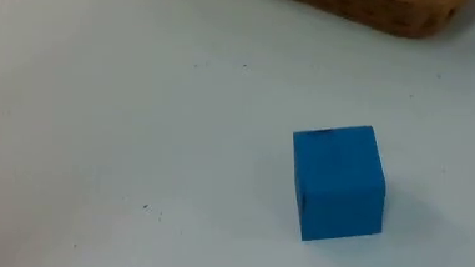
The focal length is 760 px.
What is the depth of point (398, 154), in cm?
51.4
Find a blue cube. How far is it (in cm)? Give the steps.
Pixel: (339, 180)
Opposite edges: (334, 129), (345, 236)
Size in pixels = √((345 − 334)² + (236 − 129)²) = 108 px
Actual size ≈ 6.6 cm
Distance from the camera = focal length × actual size / size in pixels = 760 × 6.6 / 108 = 46.4 cm
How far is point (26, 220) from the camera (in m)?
0.49
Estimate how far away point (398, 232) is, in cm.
47.1
